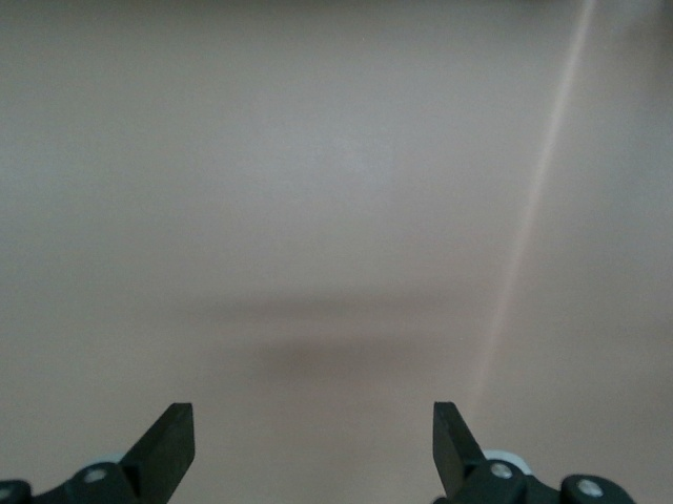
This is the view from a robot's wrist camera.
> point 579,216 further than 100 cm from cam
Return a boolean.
false
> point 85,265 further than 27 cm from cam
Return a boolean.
true
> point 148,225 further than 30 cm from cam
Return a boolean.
true
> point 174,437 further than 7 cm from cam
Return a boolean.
true
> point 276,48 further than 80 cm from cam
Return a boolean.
false
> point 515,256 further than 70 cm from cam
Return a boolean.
false
